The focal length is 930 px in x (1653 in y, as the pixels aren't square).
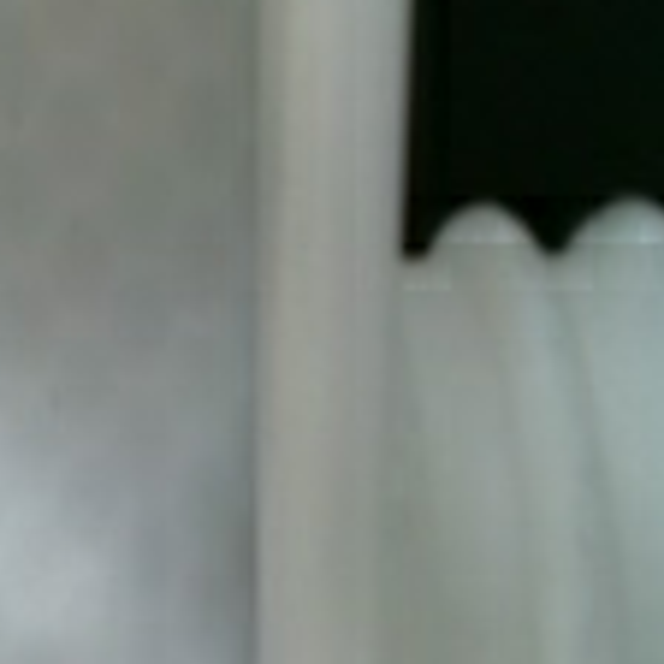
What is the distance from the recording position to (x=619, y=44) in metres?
0.090

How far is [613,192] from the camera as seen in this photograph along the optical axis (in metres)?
0.093

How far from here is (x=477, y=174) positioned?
9.1 centimetres

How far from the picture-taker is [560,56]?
9.0 cm

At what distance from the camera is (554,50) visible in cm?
9.0
